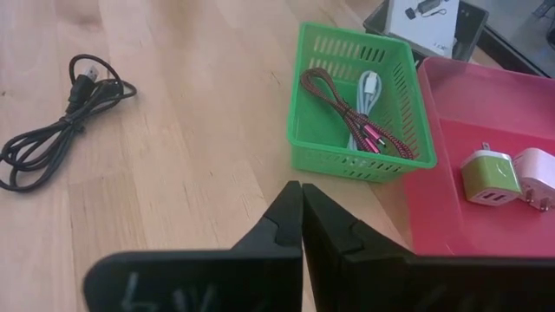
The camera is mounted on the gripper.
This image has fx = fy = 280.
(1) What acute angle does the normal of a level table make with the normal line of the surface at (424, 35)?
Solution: About 13°
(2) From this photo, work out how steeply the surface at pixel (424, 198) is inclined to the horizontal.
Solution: About 88°
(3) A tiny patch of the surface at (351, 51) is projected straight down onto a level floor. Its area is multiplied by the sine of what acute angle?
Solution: About 21°
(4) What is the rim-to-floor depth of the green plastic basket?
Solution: About 2.2 inches
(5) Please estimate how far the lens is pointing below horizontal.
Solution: About 56°
